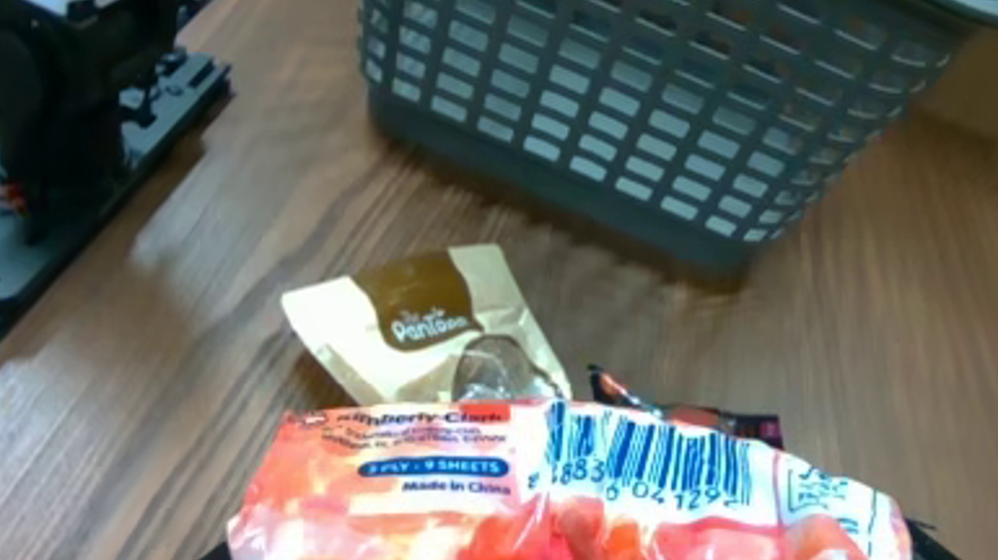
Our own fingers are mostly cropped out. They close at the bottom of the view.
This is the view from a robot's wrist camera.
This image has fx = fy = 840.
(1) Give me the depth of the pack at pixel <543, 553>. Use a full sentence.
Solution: From the viewpoint of this photo, the pack at pixel <543, 553> is 7.7 centimeters away.
